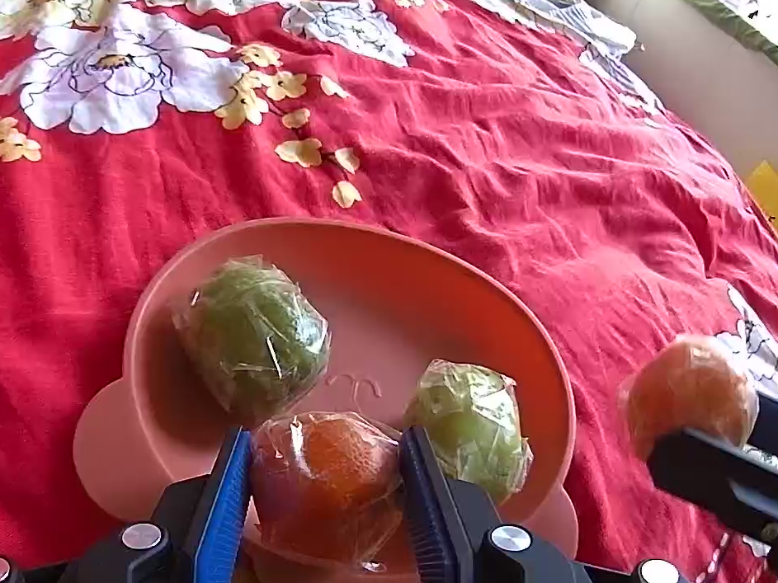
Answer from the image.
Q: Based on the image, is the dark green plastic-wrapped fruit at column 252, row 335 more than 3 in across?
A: No.
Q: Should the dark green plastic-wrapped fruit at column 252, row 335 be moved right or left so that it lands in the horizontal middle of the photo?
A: Right.
